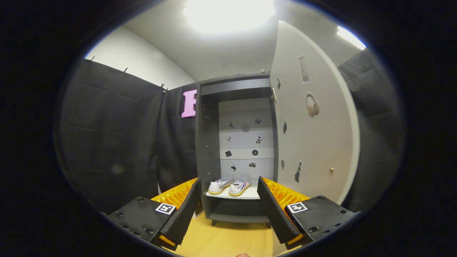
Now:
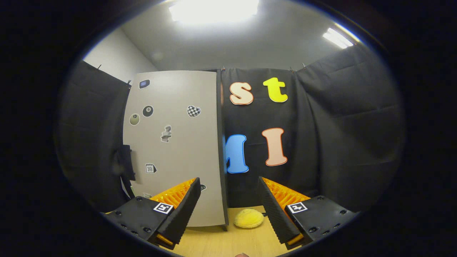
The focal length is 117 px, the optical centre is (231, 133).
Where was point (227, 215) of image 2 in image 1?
hidden
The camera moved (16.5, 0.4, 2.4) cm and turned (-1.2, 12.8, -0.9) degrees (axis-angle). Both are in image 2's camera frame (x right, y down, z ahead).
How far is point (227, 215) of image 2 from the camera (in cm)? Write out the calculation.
Match in image 1: hidden, so can't triangulate
Depth: about 39.5 cm
